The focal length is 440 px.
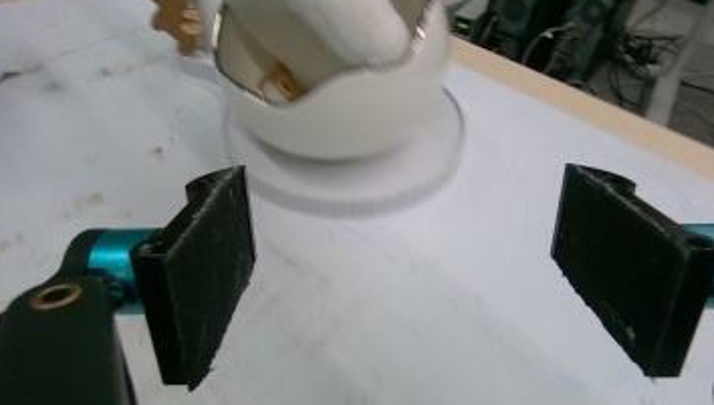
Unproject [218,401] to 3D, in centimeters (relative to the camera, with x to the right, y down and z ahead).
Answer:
(-6.0, 8.6, 18.7)

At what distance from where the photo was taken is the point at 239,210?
0.346 feet

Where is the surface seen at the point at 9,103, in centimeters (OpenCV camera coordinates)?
(-25.8, -7.3, 33.3)

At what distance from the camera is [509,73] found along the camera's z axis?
1.295 feet

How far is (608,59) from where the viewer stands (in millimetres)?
1633

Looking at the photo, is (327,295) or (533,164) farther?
(533,164)

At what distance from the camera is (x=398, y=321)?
21.5 centimetres

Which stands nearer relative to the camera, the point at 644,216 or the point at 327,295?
the point at 644,216

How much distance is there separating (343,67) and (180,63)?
0.741 feet

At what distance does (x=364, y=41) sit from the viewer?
198 millimetres

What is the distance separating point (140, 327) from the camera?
210mm

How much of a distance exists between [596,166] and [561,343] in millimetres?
147

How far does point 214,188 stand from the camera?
9.5 centimetres

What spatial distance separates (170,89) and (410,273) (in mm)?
245

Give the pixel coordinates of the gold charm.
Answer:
(172,11)

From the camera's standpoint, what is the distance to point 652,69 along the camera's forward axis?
1563 mm

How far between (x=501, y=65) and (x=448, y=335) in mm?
292
